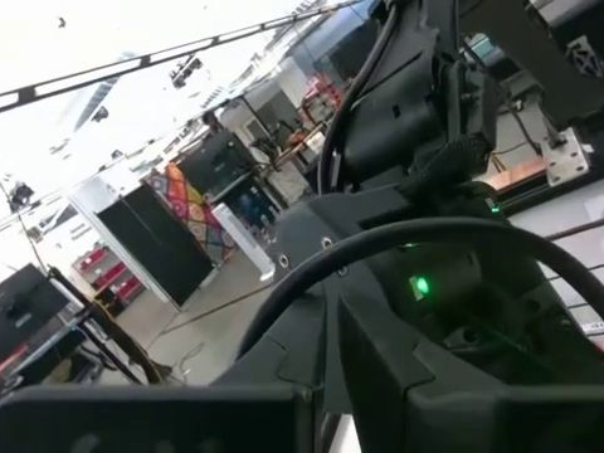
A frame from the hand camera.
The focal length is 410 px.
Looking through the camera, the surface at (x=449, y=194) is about 17 cm away.
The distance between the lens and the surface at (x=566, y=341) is 17 cm.
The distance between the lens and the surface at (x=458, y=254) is 16 cm.
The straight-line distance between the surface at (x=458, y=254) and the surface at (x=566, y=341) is 6 cm.
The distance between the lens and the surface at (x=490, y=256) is 18 cm.
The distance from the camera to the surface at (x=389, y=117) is 20 cm.
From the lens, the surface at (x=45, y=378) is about 275 cm away.
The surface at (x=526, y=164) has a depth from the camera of 73 cm.
